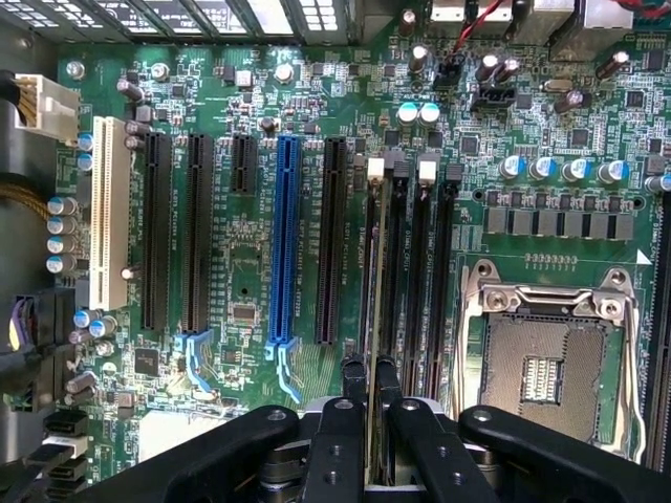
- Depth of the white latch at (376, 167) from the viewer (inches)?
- The depth is 6.5in.
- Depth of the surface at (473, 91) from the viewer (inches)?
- The depth is 7.0in.
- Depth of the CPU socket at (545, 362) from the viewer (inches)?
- The depth is 7.0in.
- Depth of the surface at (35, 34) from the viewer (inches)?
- The depth is 7.3in.
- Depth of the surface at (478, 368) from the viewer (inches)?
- The depth is 7.1in.
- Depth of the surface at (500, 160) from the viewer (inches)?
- The depth is 7.0in.
